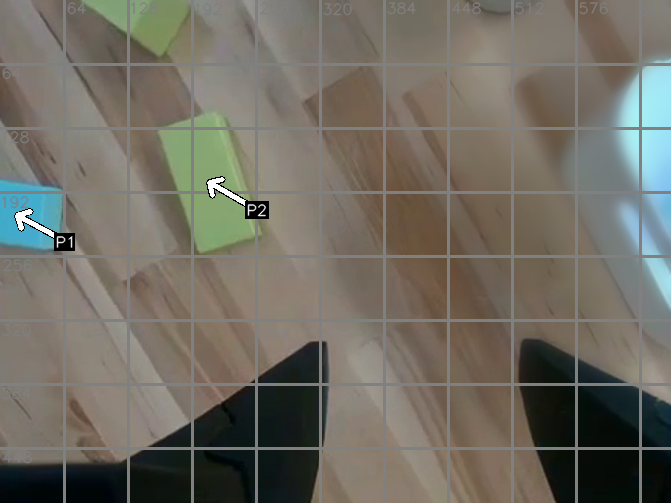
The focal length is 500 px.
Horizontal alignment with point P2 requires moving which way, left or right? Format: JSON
{"value": "left"}
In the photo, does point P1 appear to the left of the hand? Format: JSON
{"value": true}
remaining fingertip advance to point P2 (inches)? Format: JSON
{"value_in": 5.3}
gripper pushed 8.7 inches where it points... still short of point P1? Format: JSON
{"value": false}
